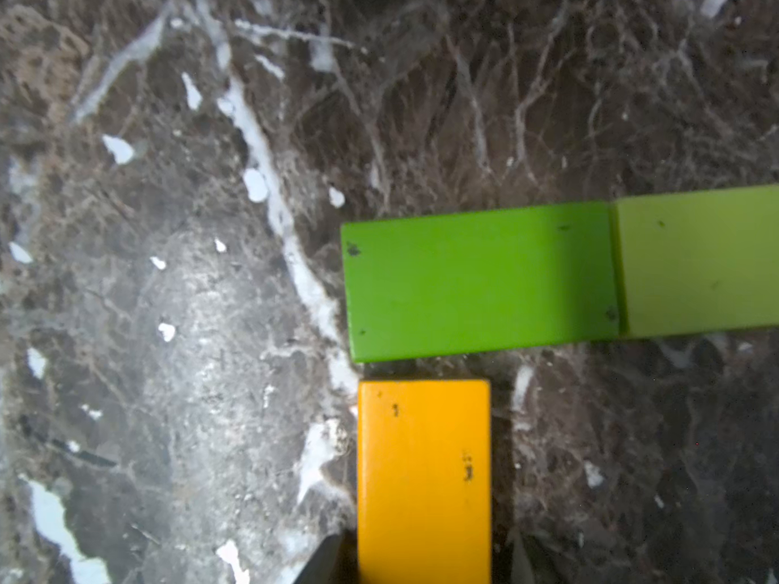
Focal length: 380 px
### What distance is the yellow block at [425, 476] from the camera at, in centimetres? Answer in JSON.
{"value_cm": 8.4}

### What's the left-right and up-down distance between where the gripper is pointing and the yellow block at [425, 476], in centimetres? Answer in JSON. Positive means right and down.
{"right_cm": 0.0, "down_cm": -2.5}

